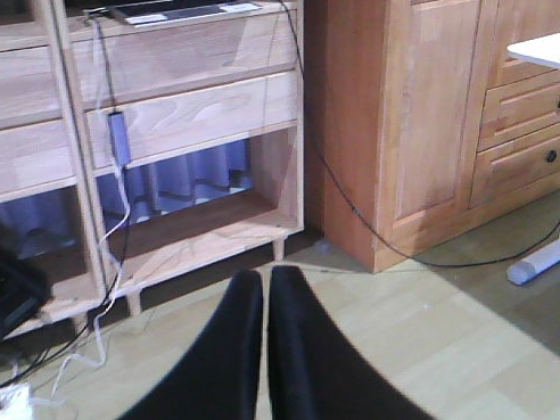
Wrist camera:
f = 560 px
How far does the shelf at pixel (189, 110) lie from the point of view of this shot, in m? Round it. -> 1.3 meters.
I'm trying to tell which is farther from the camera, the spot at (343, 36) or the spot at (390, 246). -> The spot at (390, 246).
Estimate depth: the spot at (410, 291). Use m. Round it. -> 1.6 meters.
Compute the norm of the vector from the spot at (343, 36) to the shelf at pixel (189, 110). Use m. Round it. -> 0.5 meters.
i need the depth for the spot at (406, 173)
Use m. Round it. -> 1.6 meters.
